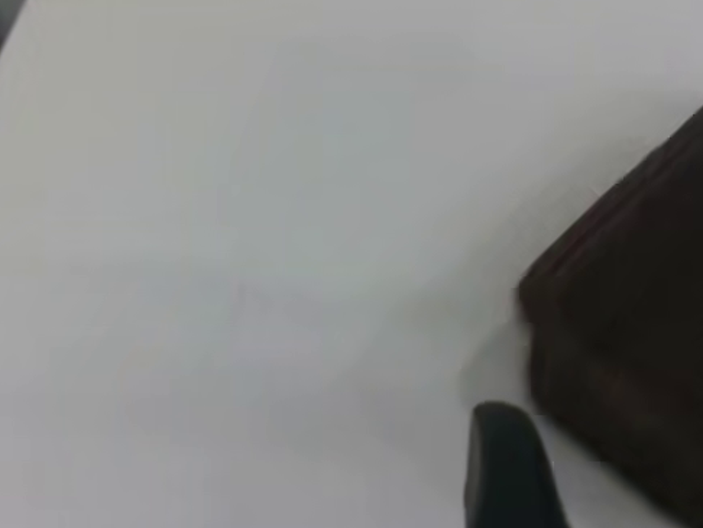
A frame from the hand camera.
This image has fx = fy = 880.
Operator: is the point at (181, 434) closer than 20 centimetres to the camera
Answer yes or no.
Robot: No
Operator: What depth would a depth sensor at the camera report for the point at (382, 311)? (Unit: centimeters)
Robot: 55.1 centimetres
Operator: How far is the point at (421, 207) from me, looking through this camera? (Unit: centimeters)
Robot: 60.1 centimetres
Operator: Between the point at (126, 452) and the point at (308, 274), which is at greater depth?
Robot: The point at (308, 274)
